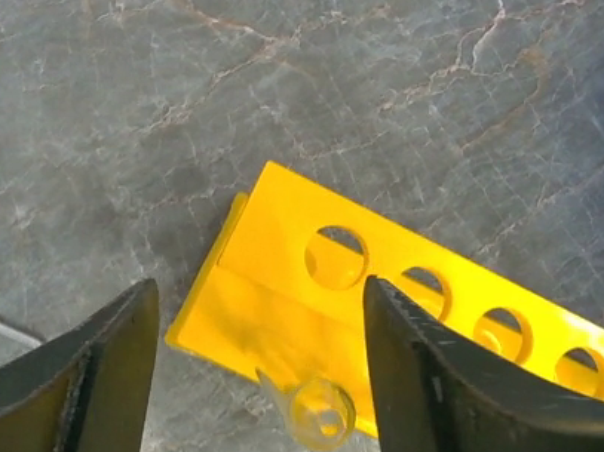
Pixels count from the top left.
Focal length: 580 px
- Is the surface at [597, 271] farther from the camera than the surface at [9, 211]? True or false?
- true
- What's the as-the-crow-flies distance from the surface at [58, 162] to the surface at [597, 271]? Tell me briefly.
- About 278 mm.
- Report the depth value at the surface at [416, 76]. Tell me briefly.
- The camera is 305 mm from the surface at [416, 76].
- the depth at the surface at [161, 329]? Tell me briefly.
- Depth: 267 mm.
